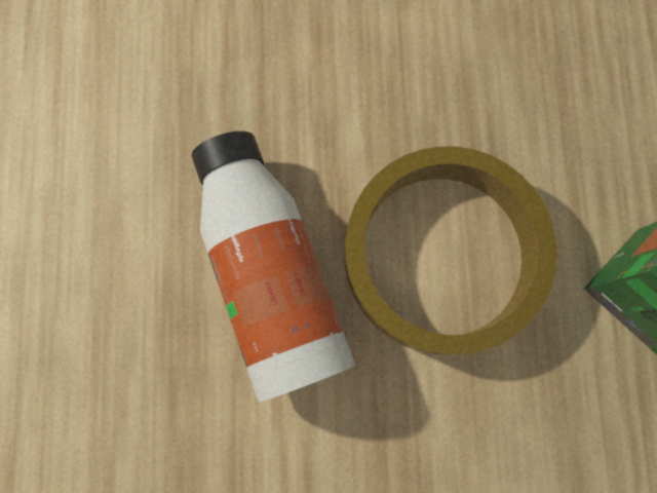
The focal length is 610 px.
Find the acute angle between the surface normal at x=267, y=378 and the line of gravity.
39°
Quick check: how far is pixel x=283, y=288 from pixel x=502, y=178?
110 millimeters
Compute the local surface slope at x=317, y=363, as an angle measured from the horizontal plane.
20°
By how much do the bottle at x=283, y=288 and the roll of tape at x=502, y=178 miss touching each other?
11 millimeters
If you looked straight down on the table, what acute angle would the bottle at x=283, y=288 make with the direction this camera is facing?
20°
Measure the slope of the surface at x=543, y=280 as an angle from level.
0°
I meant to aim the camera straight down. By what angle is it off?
10°
